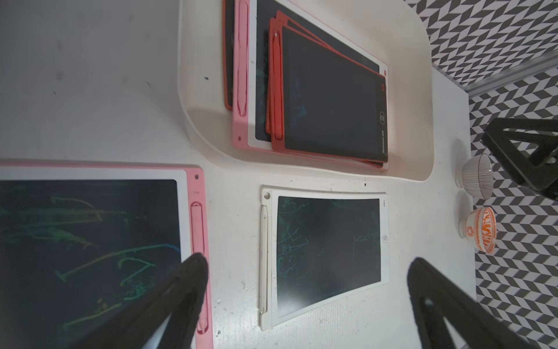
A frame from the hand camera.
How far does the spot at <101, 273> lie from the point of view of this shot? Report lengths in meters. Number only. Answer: 0.169
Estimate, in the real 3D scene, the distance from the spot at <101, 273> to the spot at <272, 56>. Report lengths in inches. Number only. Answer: 10.6
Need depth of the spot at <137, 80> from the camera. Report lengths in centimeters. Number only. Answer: 19.6
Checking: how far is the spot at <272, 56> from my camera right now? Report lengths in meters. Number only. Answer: 0.236
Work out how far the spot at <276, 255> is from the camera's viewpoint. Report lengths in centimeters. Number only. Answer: 25.7
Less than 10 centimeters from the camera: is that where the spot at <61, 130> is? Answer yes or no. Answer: No.
